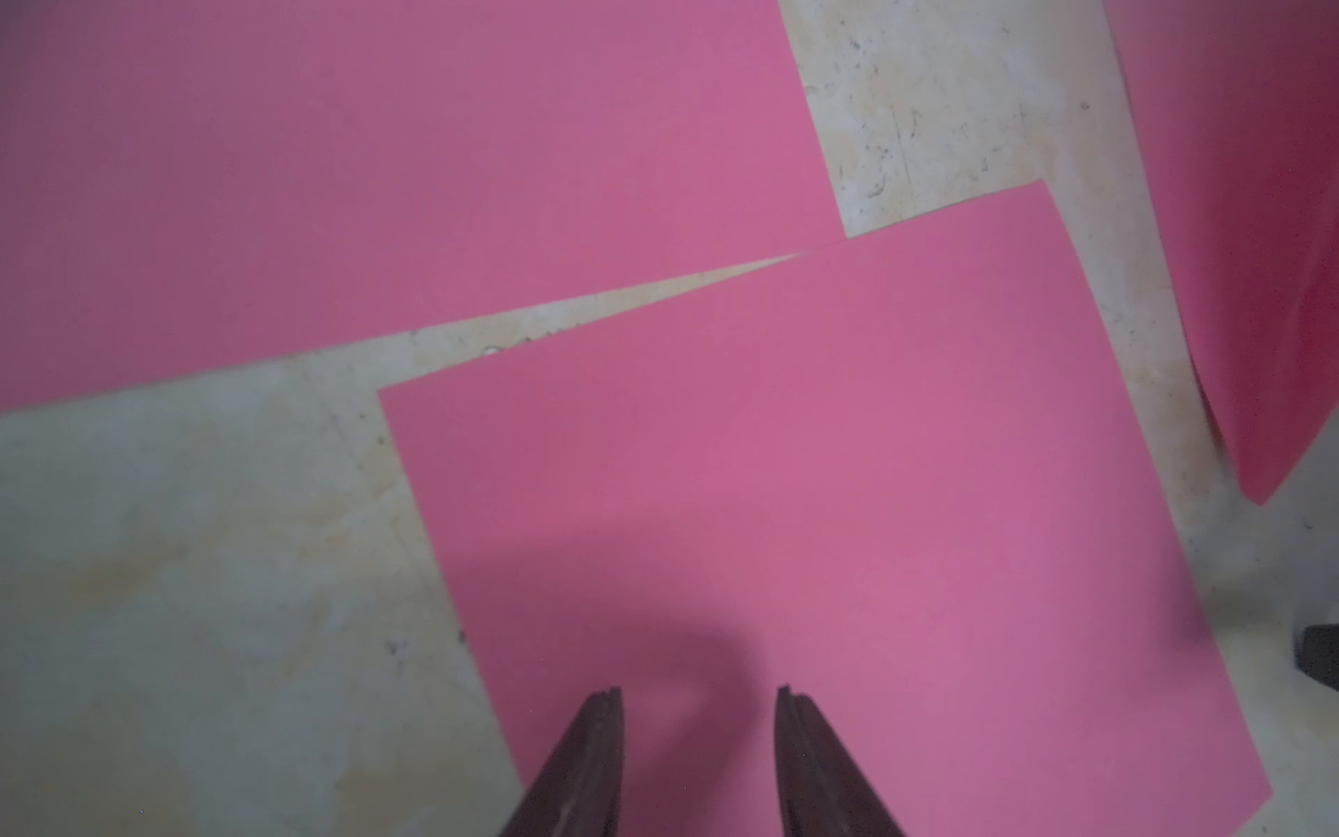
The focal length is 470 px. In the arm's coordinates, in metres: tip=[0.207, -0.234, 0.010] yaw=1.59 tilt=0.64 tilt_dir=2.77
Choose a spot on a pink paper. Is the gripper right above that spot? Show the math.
Pink paper: pixel (816, 478)
Spot straight below the gripper: (678, 697)
Gap right in the picture ≈ 0.033 m
Gap up in the picture ≈ 0.042 m
Picture right, in the arm's axes = (cos(yaw), sin(yaw)) = (cos(1.59), sin(1.59)) = (-0.019, 1.000)
Picture up, in the arm's axes = (-sin(yaw), cos(yaw)) = (-1.000, -0.019)
Move = gap right * picture right + gap up * picture up = 0.033 * (-0.019, 1.000) + 0.042 * (-1.000, -0.019) = (-0.043, 0.032) m
Target = tip + move = (0.207, -0.234) + (-0.043, 0.032) = (0.164, -0.202) m
Distance to move = sqrt((-0.043)^2 + 0.032^2) = 0.054 m
Lined up (within 0.02 m)? 0.054 >= 0.02, so no
